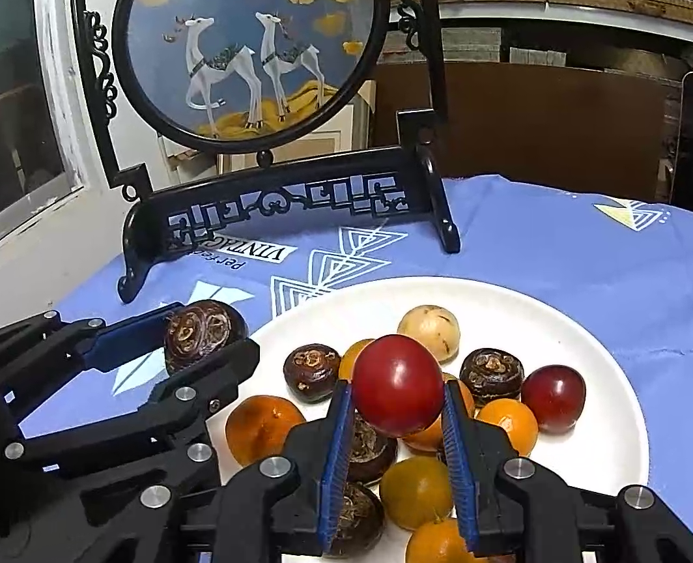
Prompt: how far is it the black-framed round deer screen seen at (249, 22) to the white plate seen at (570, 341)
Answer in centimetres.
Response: around 41 cm

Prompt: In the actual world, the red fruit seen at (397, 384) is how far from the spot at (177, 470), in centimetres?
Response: around 6 cm

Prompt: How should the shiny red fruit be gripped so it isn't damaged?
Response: Hold it gently from both sides with just enough pressure to stop it slipping.

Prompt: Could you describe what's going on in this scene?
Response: Black gripper fingers with blue pads are in front of a white plate of round fruits and dark brown pieces on a blue patterned tablecloth. A round decorative screen showing two white deer stands behind the plate in a black frame. A window is off to the left.

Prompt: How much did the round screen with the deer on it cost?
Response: Can't tell from a photo.

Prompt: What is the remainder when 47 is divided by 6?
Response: The remainder is 5.

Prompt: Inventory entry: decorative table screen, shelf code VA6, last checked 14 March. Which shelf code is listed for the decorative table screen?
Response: The listed shelf code is VA6.

